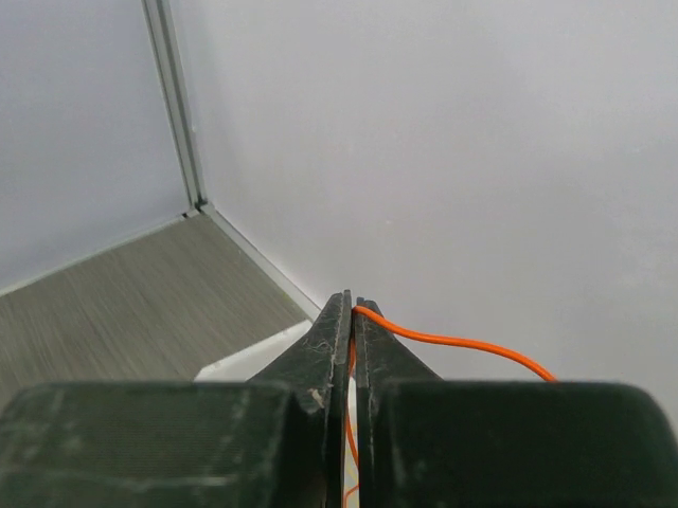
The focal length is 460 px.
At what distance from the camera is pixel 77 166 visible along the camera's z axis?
2.468 ft

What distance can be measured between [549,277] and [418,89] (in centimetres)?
19.2

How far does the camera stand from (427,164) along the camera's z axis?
1.368 feet

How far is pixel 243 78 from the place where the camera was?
0.607 metres

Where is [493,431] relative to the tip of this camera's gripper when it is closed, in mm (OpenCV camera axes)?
(6, -5, -118)

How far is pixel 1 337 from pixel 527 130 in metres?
0.719

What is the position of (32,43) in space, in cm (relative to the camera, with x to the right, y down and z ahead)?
(-40.9, -28.1, 62.8)

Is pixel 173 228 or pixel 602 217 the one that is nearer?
pixel 602 217

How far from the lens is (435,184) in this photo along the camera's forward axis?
0.419 metres

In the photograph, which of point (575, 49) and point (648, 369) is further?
point (648, 369)

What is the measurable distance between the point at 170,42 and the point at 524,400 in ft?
2.642

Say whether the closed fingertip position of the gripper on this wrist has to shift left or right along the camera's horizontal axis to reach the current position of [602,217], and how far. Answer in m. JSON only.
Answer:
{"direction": "right", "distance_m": 0.179}

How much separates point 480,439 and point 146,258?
0.812 metres

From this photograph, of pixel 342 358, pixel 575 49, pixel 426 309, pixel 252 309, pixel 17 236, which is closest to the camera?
pixel 342 358

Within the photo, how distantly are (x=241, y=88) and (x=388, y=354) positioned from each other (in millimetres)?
596

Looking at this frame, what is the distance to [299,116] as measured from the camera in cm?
54.3

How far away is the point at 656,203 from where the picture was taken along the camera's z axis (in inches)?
10.91

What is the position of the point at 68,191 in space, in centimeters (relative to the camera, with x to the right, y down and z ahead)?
(-44.1, -10.3, 76.6)

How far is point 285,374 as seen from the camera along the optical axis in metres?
0.085

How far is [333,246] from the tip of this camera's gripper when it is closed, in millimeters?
462

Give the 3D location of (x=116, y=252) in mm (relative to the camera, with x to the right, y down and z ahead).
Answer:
(-372, -3, 784)

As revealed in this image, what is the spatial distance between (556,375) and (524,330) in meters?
0.048

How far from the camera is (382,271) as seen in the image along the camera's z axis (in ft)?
1.791

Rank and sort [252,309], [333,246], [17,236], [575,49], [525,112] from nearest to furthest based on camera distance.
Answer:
1. [575,49]
2. [525,112]
3. [333,246]
4. [252,309]
5. [17,236]

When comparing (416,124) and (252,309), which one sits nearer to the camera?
(416,124)

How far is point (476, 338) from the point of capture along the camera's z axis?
464 millimetres

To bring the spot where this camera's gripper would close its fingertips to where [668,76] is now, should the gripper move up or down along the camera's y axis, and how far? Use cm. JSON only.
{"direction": "up", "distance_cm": 11.7}
